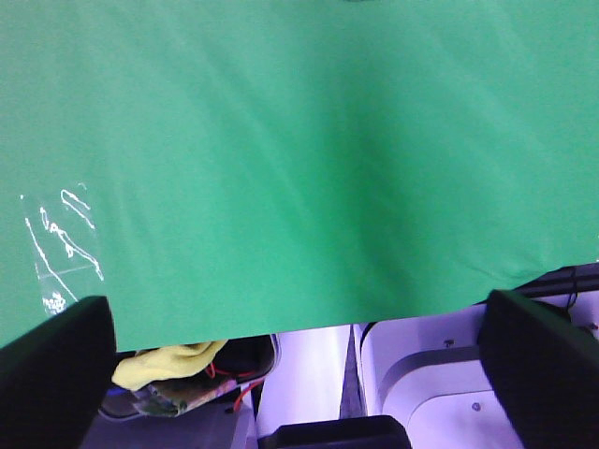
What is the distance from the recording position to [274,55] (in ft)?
1.04

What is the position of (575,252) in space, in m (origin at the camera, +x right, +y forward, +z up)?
(0.198, 0.332, -0.034)

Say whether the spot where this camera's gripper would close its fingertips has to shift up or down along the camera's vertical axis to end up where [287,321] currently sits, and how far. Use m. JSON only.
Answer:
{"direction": "down", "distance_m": 0.055}

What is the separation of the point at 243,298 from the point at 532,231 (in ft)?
0.70

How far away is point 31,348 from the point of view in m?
0.09

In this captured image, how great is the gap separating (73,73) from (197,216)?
0.425ft

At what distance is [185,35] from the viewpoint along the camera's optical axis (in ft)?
1.04

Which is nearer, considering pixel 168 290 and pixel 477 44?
pixel 477 44

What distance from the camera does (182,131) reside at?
326 millimetres

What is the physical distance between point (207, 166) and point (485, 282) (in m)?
0.22

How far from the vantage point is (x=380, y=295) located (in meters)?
0.34

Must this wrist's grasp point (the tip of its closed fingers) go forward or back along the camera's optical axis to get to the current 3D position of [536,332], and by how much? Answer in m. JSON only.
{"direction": "back", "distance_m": 0.023}

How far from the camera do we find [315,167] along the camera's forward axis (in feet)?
1.07

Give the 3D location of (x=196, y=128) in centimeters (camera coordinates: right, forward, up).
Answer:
(-7.1, 32.6, 5.3)

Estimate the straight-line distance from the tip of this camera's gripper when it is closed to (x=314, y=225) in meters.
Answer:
0.21

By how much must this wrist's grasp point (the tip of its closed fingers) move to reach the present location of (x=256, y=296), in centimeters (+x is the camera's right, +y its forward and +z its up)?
(-3.0, 21.8, -3.6)

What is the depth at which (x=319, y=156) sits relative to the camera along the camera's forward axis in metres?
0.33

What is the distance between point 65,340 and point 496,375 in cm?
9.9

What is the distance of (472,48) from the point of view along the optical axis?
0.32m

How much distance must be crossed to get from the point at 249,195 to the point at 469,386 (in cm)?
37.5

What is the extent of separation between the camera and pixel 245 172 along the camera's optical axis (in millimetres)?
329

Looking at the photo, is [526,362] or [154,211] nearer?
[526,362]

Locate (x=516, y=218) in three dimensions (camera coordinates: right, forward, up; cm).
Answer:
(15.5, 33.0, -1.0)

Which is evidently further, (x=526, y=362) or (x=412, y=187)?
(x=412, y=187)

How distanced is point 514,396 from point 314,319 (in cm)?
23.9
